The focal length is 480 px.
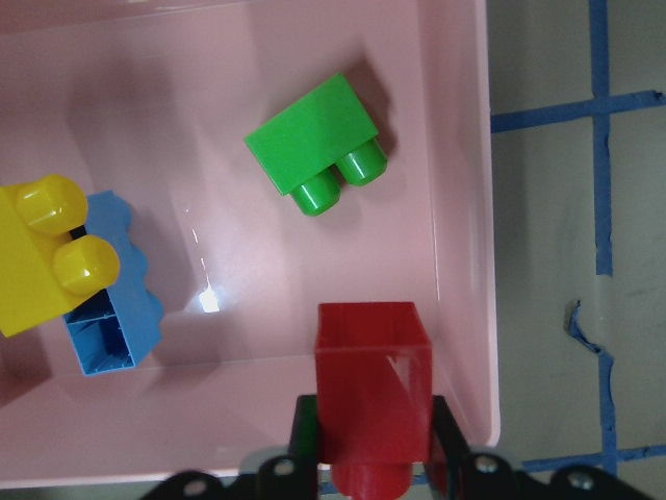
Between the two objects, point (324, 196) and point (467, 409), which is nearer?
point (467, 409)

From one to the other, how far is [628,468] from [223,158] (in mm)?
349

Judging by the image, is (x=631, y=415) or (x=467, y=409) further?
(x=631, y=415)

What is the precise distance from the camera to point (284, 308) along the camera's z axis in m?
0.317

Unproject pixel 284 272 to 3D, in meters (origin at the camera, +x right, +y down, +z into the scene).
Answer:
(-0.033, 0.014, 0.311)

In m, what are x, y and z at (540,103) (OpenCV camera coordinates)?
(0.121, -0.086, 0.284)

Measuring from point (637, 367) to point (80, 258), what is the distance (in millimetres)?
342

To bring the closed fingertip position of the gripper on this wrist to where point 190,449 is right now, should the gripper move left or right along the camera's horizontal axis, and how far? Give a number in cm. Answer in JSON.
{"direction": "left", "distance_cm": 8.5}

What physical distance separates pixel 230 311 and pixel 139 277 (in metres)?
0.061

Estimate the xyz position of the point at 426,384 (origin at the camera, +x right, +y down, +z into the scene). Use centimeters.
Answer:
(2.5, 3.7, 13.3)

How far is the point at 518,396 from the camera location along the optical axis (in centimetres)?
33.0

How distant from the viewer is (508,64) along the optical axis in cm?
28.0

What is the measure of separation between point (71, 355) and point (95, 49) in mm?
200

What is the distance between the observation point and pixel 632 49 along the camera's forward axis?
0.905ft

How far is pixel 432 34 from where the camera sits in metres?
0.255

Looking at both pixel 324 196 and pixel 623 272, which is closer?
pixel 324 196

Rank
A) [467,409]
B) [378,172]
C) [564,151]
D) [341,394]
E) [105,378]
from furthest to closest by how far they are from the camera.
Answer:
[105,378], [564,151], [378,172], [467,409], [341,394]

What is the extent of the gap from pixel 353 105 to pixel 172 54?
0.114 m

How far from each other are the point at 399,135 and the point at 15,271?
0.212 m

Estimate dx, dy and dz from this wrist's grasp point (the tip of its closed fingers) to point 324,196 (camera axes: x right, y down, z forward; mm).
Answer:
(-18, -88, 114)

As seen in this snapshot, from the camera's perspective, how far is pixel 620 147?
28.9 cm

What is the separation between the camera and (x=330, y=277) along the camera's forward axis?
31.1 centimetres

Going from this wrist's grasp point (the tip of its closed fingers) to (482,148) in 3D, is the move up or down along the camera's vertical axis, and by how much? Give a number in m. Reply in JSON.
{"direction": "up", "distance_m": 0.099}

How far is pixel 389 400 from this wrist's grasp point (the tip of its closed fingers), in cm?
3.3

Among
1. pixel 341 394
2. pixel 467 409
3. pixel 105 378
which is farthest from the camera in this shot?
pixel 105 378

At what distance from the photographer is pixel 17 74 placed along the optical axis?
288 mm

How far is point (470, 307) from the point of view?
23.9 centimetres
